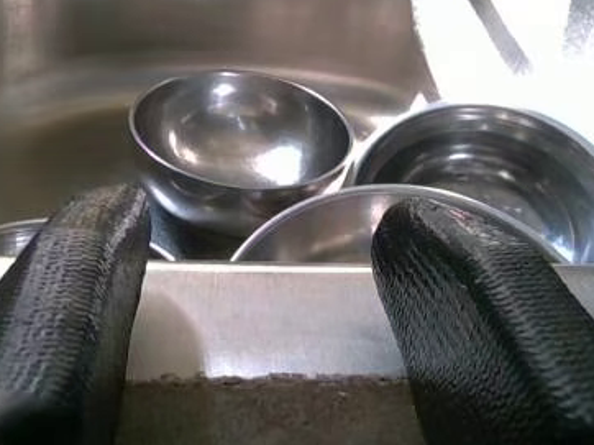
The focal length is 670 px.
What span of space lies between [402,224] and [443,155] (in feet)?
1.214

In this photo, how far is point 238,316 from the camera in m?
0.102

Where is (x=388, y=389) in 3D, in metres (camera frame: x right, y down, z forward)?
(0.012, 0.023, 0.096)

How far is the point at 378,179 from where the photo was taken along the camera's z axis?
16.68 inches

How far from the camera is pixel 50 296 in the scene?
0.213ft

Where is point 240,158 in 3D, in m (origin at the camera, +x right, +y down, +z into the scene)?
(-0.039, -0.044, 0.460)

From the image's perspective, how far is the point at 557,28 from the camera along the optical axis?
0.461 meters

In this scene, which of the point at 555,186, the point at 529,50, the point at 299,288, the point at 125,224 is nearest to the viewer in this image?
the point at 125,224

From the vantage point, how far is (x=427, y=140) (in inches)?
17.53

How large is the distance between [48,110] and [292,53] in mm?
208

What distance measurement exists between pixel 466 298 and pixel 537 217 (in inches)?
14.79

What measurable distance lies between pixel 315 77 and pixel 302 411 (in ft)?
1.633

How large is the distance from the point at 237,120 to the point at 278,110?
0.099 ft

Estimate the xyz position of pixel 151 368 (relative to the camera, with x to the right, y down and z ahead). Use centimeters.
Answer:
(-2.0, 2.0, 9.1)

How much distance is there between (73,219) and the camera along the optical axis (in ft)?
0.261

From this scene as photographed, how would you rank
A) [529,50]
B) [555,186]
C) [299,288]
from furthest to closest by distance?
1. [529,50]
2. [555,186]
3. [299,288]

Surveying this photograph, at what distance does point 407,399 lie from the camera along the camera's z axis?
0.096 m

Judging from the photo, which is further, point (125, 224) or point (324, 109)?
point (324, 109)

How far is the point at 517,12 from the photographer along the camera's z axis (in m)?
0.486

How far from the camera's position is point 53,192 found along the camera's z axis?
0.429m

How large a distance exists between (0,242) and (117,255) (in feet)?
0.972

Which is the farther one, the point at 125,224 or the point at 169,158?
the point at 169,158

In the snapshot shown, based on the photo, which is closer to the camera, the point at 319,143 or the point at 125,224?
the point at 125,224
